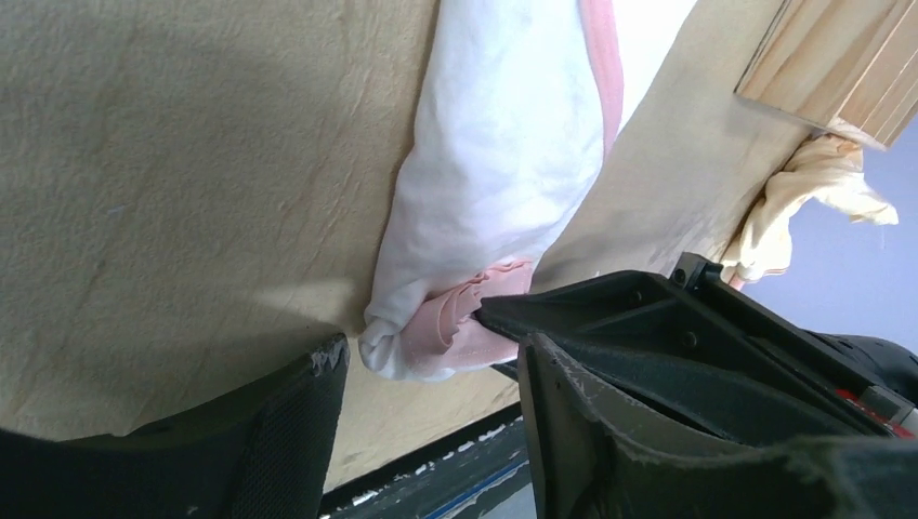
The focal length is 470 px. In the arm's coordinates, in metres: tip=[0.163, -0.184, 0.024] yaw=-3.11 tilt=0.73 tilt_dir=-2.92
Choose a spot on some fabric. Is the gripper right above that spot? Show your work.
Fabric: at (527, 103)
Where the gripper would land: (439, 340)
Gap right in the picture: about 0.036 m
Gap up in the picture: about 0.067 m
Picture right, in the arm's axes = (cos(yaw), sin(yaw)) = (cos(-3.11), sin(-3.11)) = (-1.000, -0.032)
Picture up, in the arm's axes = (-sin(yaw), cos(yaw)) = (0.032, -1.000)
Move = gap right * picture right + gap up * picture up = 0.036 * (-1.000, -0.032) + 0.067 * (0.032, -1.000) = (-0.034, -0.068) m
New position = tip + move = (0.163, -0.184) + (-0.034, -0.068) = (0.129, -0.252) m
Length of the move = sqrt((-0.034)^2 + (-0.068)^2) = 0.076 m
Lined up (within 0.02 m)? 0.076 >= 0.02, so no
